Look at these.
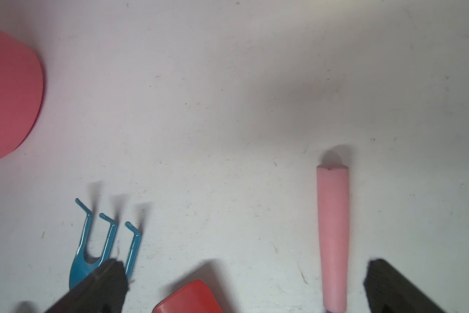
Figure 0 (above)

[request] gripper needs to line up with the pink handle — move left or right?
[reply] right
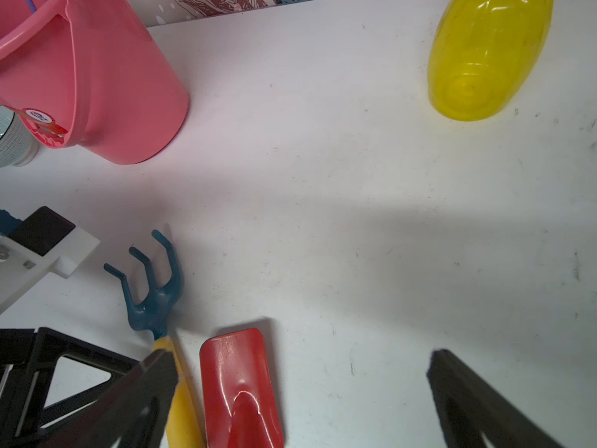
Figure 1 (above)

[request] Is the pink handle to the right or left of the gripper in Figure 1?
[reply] left
